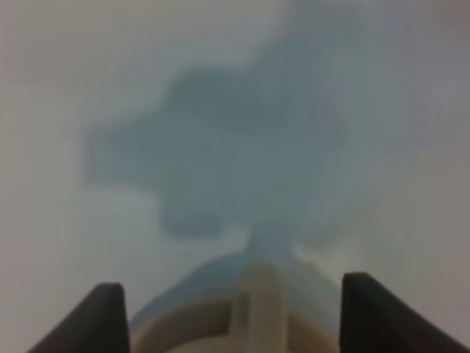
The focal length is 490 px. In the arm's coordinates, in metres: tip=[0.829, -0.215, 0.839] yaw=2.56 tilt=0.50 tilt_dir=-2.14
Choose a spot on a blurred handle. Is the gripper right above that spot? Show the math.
Blurred handle: at (263, 302)
Where the gripper would land: (211, 269)
Gap right in the picture ≈ 0.021 m
Gap up in the picture ≈ -0.012 m
Picture right, in the arm's axes = (cos(yaw), sin(yaw)) = (cos(2.56), sin(2.56)) = (-0.836, 0.549)
Picture up, in the arm's axes = (-sin(yaw), cos(yaw)) = (-0.549, -0.836)
Move = gap right · picture right + gap up · picture up = 0.021 · (-0.836, 0.549) + (-0.012) · (-0.549, -0.836) = (-0.011, 0.022) m
New position = tip + move = (0.829, -0.215) + (-0.011, 0.022) = (0.818, -0.193) m
Distance to move = √((-0.011)² + 0.022²) = 0.025 m
Lined up (within 0.02 m)? 0.025 ≥ 0.02, so no
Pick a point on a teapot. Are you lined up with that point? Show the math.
Teapot: at (186, 338)
Where the gripper would land: (211, 269)
Gap right in the picture ≈ -0.010 m
Gap up in the picture ≈ -0.026 m
Picture right, in the arm's axes = (cos(yaw), sin(yaw)) = (cos(2.56), sin(2.56)) = (-0.836, 0.549)
Picture up, in the arm's axes = (-sin(yaw), cos(yaw)) = (-0.549, -0.836)
Move = gap right · picture right + gap up · picture up = -0.010 · (-0.836, 0.549) + (-0.026) · (-0.549, -0.836) = (0.023, 0.016) m
New position = tip + move = (0.829, -0.215) + (0.023, 0.016) = (0.852, -0.199) m
Distance to move = √(0.023² + 0.016²) = 0.028 m
Lined up (within 0.02 m)? 0.028 ≥ 0.02, so no
